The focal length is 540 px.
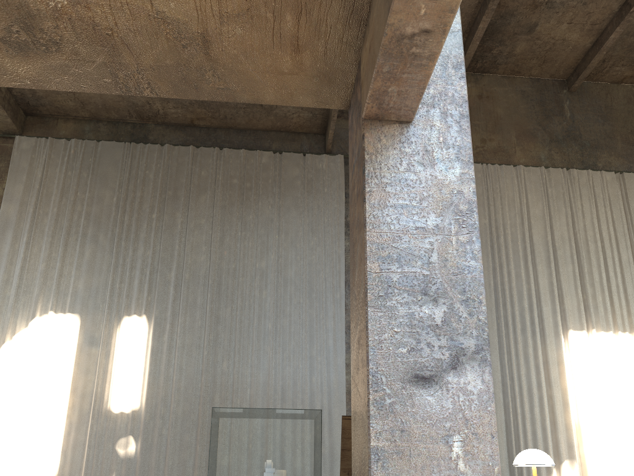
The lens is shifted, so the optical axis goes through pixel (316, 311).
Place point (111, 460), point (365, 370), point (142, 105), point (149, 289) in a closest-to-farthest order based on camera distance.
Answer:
point (365, 370)
point (111, 460)
point (149, 289)
point (142, 105)

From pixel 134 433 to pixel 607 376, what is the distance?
10.2 meters

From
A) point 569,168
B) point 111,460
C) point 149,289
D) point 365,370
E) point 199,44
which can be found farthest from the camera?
point 569,168

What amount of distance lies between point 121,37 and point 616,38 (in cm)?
1339

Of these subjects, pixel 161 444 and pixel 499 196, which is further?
pixel 499 196

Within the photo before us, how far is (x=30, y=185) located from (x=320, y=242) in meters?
6.68

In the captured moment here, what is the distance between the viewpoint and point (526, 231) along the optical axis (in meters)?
13.1

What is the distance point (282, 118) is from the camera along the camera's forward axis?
12996 millimetres

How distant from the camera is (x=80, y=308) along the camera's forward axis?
11518 millimetres

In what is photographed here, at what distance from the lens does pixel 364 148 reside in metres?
3.47

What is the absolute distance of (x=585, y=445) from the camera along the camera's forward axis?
11.6m

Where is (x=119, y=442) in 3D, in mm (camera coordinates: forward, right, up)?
(10781, -3907, -2597)

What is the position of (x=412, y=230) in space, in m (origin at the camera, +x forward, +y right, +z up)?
(3.33, 0.58, 0.49)

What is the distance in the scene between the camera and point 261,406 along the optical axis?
11.3 m

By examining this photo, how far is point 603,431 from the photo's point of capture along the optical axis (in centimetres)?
1178

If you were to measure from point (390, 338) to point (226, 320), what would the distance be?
8966 mm

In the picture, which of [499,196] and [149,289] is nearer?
[149,289]

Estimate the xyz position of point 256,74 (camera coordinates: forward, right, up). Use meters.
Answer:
(3.90, -0.44, 1.70)

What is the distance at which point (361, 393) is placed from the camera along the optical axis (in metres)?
3.21

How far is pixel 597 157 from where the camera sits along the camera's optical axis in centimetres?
1409

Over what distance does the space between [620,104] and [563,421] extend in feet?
29.4

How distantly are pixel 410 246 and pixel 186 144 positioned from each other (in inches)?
438

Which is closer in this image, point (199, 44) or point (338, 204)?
point (199, 44)
